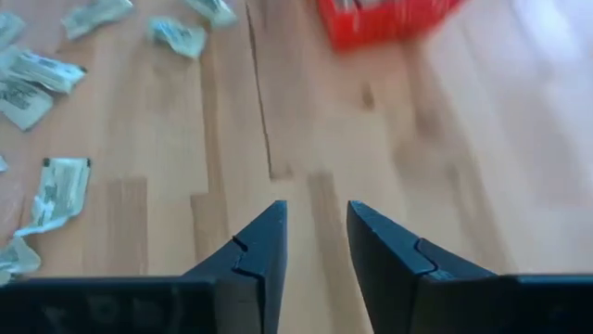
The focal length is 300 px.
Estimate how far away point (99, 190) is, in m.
0.213
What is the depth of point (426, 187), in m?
0.208
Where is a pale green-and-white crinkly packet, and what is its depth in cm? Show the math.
Pixel: (183, 37)
Opposite edges: (148, 28), (204, 45)
Span in the image = sqrt((204 - 148)^2 + (45 - 28)^2) = 59 px
Real span: about 4.6 cm
Depth = focal length * real span / span in the image = 300 * 4.6 / 59 = 23.4 cm
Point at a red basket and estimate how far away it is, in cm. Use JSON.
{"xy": [398, 19], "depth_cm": 21.8}
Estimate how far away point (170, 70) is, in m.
0.244
